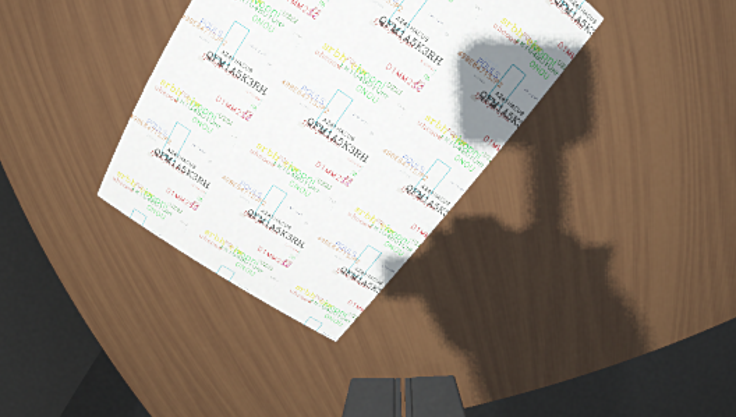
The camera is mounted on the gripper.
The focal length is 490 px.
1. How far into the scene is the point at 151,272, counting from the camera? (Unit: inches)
about 13.5 inches
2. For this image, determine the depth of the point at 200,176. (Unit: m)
about 0.310 metres
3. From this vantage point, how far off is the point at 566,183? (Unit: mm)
about 308 millimetres
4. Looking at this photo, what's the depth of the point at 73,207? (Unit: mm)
about 322 millimetres
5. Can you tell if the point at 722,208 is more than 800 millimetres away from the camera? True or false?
false
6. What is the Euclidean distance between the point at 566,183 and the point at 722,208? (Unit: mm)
about 148 millimetres
